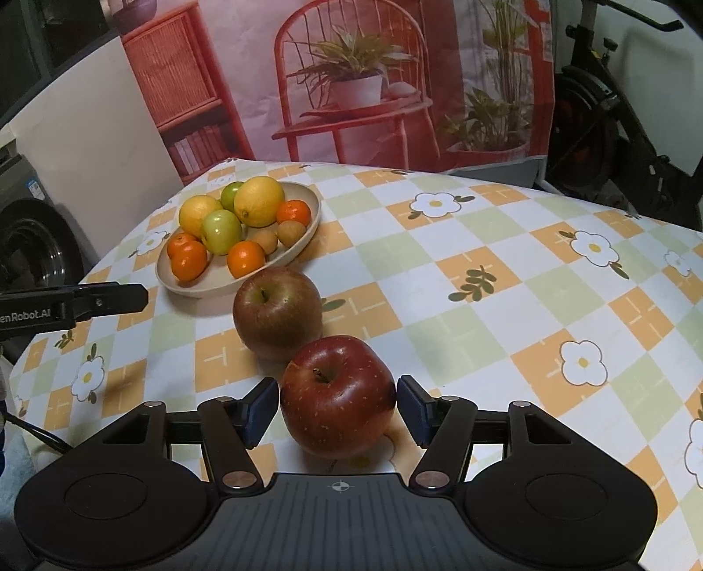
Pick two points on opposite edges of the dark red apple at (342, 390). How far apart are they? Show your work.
Physical size ~ 4.8 cm
Endpoints: (291, 435), (379, 359)
Size in the image = sqrt((379 - 291)**2 + (435 - 359)**2) = 116 px
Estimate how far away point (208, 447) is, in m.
0.07
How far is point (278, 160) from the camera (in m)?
0.83
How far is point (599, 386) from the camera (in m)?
0.16
